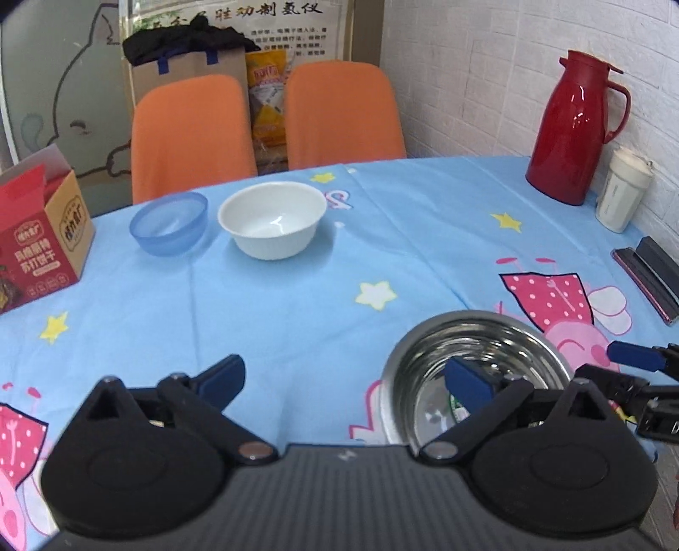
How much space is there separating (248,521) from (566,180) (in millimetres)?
633

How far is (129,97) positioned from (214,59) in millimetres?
410

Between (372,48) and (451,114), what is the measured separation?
1.971ft

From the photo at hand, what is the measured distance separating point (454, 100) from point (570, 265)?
28.77 inches

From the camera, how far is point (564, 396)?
0.075m

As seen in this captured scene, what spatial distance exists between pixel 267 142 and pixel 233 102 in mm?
416

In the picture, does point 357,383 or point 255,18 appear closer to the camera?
point 357,383

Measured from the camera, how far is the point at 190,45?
2.416ft

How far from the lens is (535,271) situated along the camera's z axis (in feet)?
1.089

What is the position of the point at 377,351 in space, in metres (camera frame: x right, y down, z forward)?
(0.021, 0.056, 0.250)

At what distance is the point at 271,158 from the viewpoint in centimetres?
104.6

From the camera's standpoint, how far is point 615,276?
33.5 centimetres

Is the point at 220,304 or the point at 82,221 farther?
the point at 82,221

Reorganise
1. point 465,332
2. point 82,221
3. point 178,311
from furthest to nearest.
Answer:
point 82,221 > point 178,311 > point 465,332

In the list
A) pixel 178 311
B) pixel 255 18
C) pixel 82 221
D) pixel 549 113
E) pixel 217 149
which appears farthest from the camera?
pixel 255 18

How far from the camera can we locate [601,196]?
43.4cm

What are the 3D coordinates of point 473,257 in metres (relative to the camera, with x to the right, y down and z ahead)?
(0.141, -0.028, 0.345)

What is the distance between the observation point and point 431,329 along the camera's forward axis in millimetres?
209

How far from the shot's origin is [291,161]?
85.6 cm

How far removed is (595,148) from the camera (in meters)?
0.406

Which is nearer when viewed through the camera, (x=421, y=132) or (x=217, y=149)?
(x=217, y=149)

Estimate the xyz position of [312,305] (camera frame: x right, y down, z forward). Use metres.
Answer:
(-0.034, 0.021, 0.283)

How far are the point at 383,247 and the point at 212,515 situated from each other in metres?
0.323
